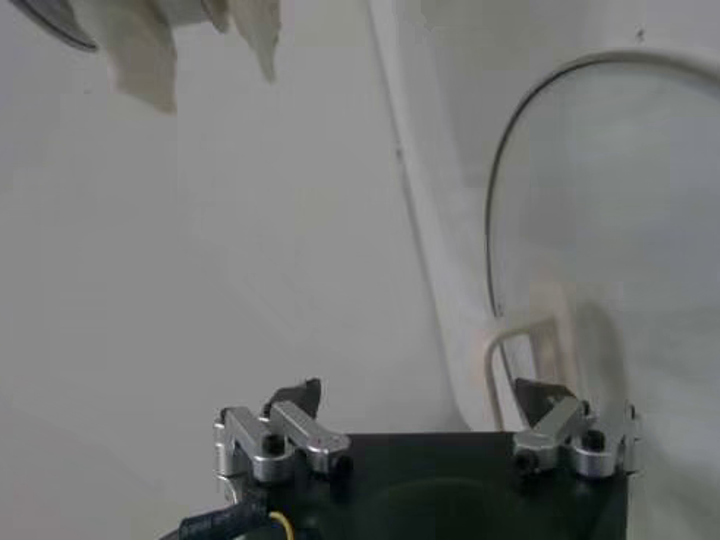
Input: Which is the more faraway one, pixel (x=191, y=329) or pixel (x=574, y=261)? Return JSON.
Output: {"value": "pixel (x=191, y=329)"}
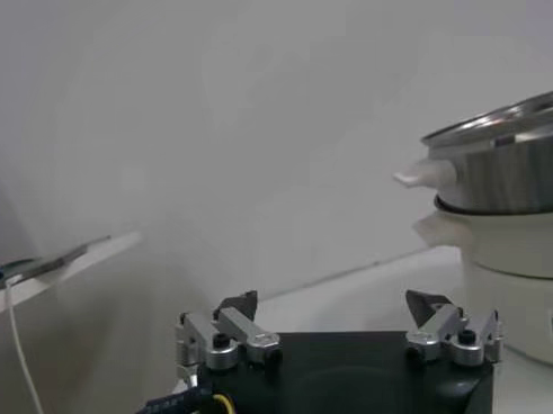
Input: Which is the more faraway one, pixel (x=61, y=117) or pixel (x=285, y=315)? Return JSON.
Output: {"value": "pixel (x=61, y=117)"}
